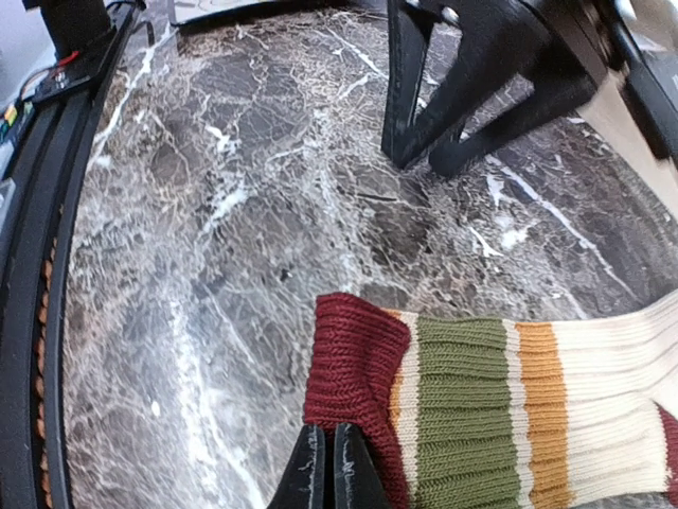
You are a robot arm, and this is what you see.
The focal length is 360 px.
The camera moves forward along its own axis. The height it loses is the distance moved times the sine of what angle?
57 deg
